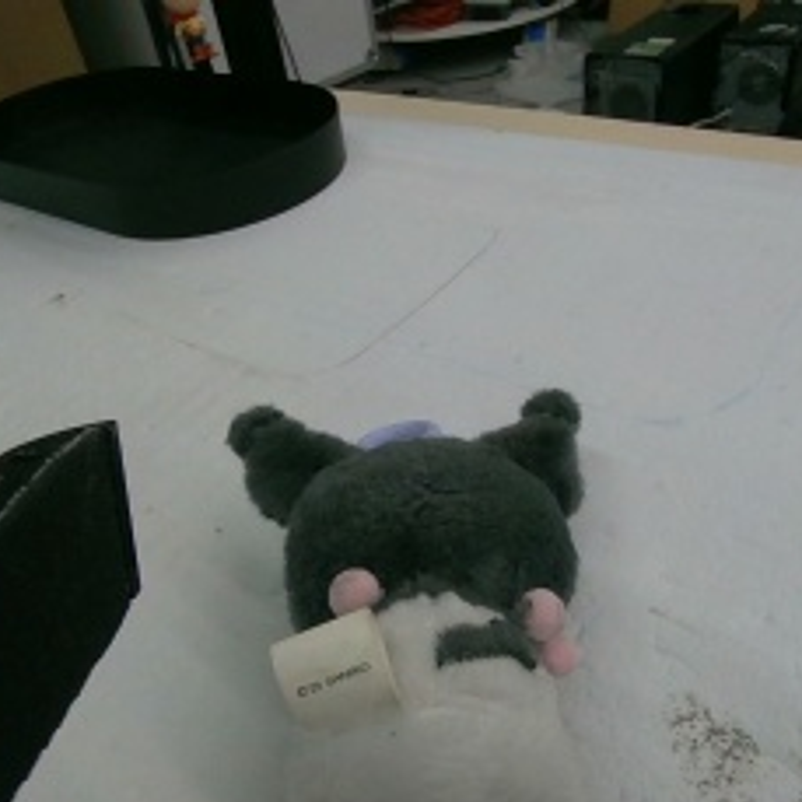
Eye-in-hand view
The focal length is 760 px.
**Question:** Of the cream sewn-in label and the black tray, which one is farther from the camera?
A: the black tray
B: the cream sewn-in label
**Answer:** A: the black tray

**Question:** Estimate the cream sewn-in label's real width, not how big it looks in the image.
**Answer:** 18mm

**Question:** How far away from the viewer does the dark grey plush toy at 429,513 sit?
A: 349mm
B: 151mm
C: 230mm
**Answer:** B: 151mm

